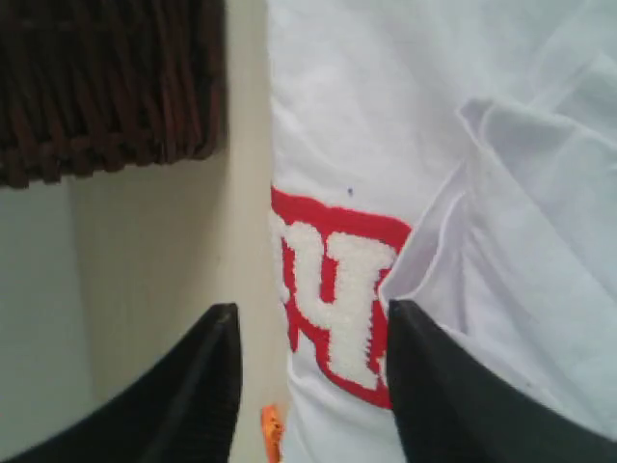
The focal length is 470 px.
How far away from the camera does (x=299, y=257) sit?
0.264 meters

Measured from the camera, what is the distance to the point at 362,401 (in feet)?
0.859

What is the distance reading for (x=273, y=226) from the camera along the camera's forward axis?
0.272 m

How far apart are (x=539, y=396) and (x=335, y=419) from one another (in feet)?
0.410

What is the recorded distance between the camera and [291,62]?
0.235m

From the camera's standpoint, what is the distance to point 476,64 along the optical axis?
0.581ft

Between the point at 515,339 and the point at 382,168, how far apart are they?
9.0 cm

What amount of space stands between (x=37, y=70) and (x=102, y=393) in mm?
433

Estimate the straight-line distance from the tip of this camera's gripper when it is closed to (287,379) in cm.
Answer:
19.7

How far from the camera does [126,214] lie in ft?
1.275

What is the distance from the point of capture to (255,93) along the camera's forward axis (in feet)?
0.844

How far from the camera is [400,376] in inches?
3.99

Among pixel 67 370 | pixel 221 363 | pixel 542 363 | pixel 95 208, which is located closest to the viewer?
pixel 221 363

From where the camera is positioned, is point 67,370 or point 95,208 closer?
point 95,208

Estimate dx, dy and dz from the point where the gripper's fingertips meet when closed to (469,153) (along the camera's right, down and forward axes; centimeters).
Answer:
(6.2, -5.4, 6.9)

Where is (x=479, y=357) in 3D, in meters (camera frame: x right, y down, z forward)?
(0.075, 0.064, 0.208)

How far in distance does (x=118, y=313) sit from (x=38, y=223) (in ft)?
0.390

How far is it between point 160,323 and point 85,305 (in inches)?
5.78

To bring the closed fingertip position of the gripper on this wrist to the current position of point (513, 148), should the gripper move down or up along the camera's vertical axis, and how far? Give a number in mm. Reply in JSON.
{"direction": "up", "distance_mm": 55}

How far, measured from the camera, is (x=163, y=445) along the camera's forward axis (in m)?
0.062

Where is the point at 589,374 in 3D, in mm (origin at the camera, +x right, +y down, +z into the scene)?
(106, 62, 179)

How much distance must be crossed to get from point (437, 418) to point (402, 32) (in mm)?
158

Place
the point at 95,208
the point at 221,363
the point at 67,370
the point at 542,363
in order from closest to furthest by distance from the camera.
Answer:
1. the point at 221,363
2. the point at 542,363
3. the point at 95,208
4. the point at 67,370

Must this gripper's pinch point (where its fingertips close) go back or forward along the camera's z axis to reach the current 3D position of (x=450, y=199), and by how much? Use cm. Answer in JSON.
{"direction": "forward", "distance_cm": 7.8}

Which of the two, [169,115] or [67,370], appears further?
[67,370]

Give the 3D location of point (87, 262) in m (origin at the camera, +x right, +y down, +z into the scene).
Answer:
(-0.215, 0.051, 0.468)

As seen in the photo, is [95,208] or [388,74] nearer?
[388,74]
